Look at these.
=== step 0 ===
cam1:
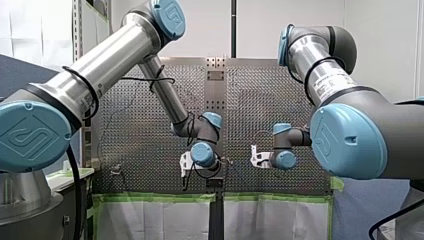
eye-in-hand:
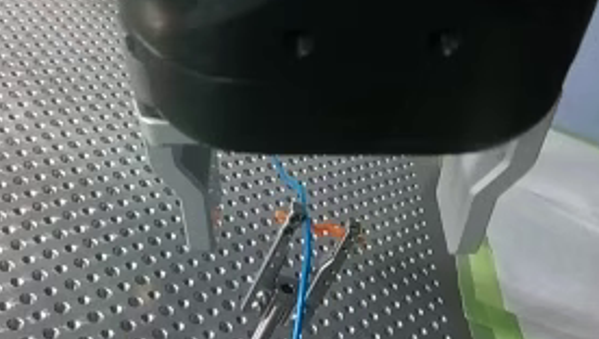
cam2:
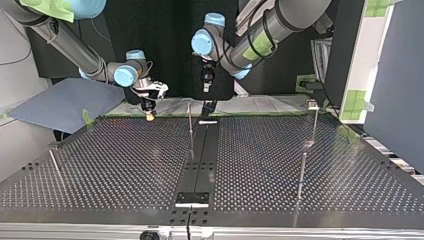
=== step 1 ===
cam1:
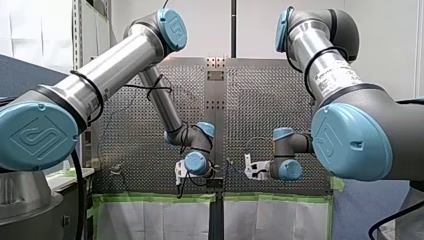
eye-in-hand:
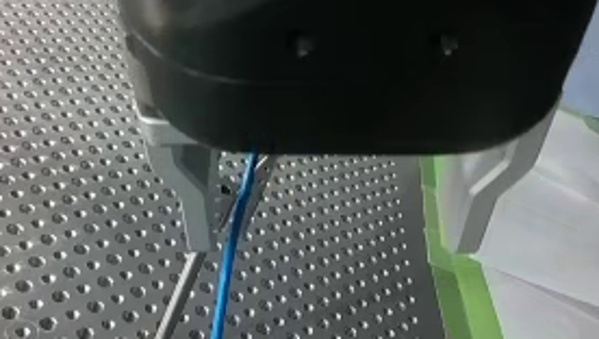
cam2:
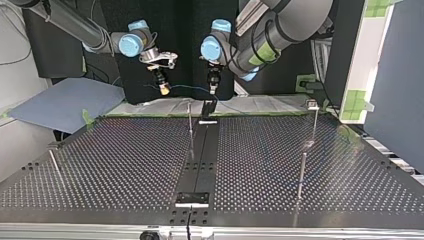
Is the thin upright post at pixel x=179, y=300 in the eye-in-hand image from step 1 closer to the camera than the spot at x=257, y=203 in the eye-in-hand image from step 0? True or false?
True.
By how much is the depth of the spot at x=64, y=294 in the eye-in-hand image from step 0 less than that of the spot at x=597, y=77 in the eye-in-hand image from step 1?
65.5 cm.
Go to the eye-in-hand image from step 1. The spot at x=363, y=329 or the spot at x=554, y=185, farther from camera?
The spot at x=554, y=185.
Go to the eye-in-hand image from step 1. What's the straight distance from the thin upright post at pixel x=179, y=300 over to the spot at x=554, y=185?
56.5 cm.
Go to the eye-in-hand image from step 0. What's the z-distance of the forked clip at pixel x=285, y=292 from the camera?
29.5 cm.
